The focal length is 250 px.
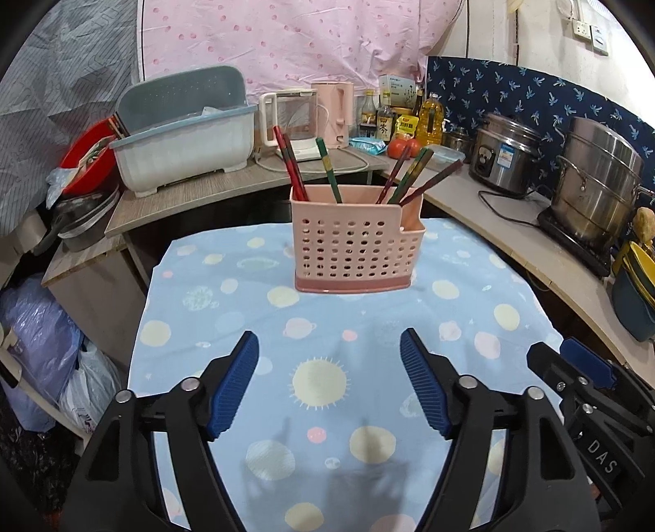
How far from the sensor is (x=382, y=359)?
0.961ft

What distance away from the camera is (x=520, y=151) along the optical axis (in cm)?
56.8

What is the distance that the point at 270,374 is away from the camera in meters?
0.27

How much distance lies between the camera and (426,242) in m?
0.50

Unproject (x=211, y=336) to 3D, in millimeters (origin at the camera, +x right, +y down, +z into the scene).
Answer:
(-157, 96, 306)

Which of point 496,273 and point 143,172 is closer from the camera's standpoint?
point 496,273

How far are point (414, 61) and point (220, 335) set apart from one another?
1.39 m

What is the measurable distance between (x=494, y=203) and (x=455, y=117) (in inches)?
27.06

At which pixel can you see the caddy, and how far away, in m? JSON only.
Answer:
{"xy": [356, 245], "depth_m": 0.333}

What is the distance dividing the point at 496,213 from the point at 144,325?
0.81 meters

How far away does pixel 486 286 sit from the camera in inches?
15.40

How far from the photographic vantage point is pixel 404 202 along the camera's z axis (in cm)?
29.8

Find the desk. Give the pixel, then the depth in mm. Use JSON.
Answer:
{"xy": [196, 315], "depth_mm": 331}

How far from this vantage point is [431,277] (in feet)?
1.35

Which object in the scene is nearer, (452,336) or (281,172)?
(452,336)

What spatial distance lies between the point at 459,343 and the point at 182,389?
343mm

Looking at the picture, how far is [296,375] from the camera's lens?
27.4cm

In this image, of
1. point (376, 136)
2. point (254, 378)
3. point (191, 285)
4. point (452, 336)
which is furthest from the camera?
point (376, 136)

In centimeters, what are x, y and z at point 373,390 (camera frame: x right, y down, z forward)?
(5.2, 14.2, 26.1)
